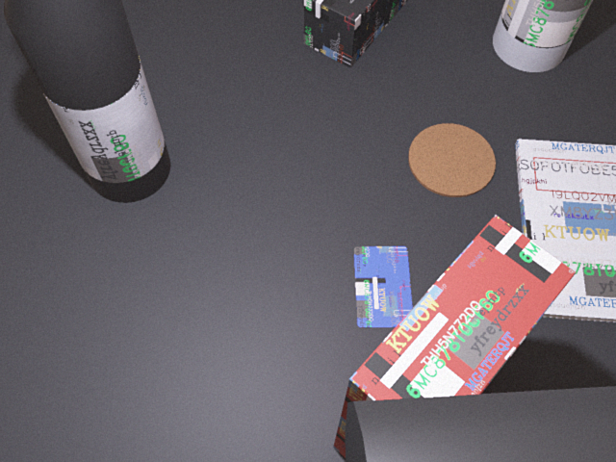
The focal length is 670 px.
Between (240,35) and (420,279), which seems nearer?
(420,279)

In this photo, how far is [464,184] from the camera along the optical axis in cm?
71.2

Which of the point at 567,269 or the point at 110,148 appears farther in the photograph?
the point at 110,148

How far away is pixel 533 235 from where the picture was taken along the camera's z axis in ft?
2.22

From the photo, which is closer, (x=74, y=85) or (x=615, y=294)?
(x=74, y=85)

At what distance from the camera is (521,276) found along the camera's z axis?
0.42 meters

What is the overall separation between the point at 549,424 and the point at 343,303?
45.6 centimetres

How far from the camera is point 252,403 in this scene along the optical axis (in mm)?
605

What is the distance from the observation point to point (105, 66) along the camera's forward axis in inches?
20.98

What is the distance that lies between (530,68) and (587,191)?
0.568ft

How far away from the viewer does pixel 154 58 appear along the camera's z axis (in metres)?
0.80

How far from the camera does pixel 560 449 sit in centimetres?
19.0

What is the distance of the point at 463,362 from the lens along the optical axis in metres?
0.40

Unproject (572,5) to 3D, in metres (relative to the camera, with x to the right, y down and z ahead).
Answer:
(0.277, -0.236, 0.700)

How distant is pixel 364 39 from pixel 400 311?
329 millimetres

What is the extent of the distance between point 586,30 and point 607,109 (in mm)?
121

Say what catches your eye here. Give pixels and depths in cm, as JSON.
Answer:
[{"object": "box", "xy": [463, 322], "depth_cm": 40.9}, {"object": "card", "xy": [382, 286], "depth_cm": 65.9}, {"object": "coaster", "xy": [451, 160], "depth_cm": 72.6}]

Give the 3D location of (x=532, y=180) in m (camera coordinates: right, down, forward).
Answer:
(0.238, -0.054, 0.708)
